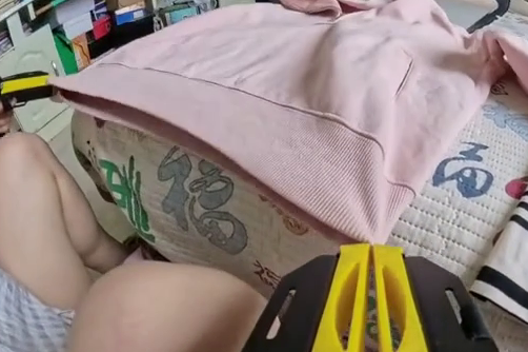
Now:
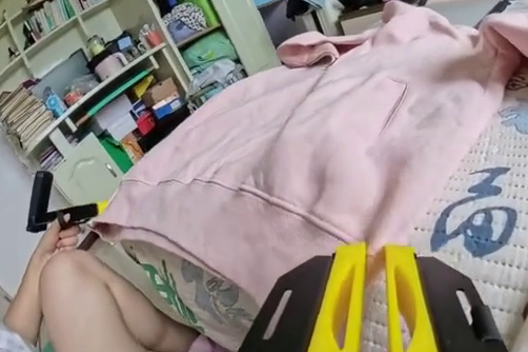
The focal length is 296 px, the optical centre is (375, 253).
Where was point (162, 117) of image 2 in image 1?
[121, 24]
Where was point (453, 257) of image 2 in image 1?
[449, 194]
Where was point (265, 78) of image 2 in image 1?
[264, 11]
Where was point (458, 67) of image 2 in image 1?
[454, 60]
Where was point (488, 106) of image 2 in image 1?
[477, 99]
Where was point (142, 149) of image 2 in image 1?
[91, 52]
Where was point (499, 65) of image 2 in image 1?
[487, 70]
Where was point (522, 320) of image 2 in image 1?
[492, 245]
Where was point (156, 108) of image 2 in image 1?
[117, 13]
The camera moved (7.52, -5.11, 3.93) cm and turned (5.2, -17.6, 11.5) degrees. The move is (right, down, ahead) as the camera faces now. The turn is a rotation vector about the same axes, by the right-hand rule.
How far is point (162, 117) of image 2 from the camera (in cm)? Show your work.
Same point in image 1: (121, 24)
Lens distortion: too large to triangulate
Estimated depth ~ 169.9 cm
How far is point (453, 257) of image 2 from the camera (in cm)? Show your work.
Same point in image 1: (449, 194)
Lens distortion: small
Without the rotation = (449, 194) rotated by (-5.2, 17.6, -11.5) degrees = (541, 191)
Parallax in x = 541 - 453 = 88 px
Pixels from centre = 541 - 375 = 166 px
Depth = (focal length * move right - pixels from centre * move ahead) / parallax = (296 * 7.52 - 166 * 3.93) / 88 = (2225.92 - 652.38) / 88 = 1573.54 / 88 = 17.9 cm
